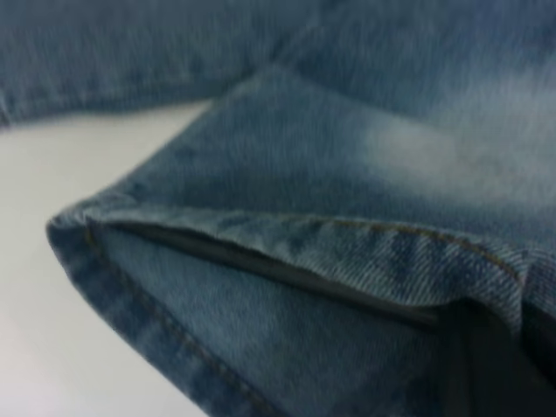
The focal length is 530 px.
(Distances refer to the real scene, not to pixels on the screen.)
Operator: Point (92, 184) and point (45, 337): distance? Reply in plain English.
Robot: It's about 84 mm.
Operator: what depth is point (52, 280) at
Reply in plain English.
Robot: Around 284 mm.
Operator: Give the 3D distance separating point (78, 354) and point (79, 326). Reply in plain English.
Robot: I'd say 15 mm.
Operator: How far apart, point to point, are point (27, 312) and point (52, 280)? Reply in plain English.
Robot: It comes to 21 mm.
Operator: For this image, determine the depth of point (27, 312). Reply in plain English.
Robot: 283 mm or so.
